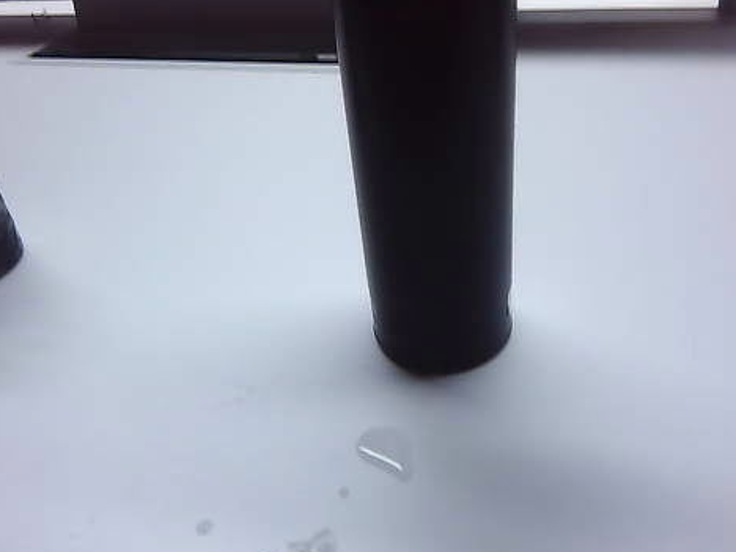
**Question:** Compared with the spot at (200, 478), is the spot at (316, 335) farther from the camera?
**Answer:** yes

**Question:** Tell me how far into the scene the spot at (408, 537) sits, measured from the camera. Use centimetres.
**Answer:** approximately 25.4 cm

**Question:** Looking at this photo, is the spot at (41, 63) or the spot at (343, 332) farther from where the picture was taken?
**Answer:** the spot at (41, 63)

**Question:** Is the spot at (614, 107) nearer to the point the photo was taken from than the spot at (117, 346)?
**Answer:** no

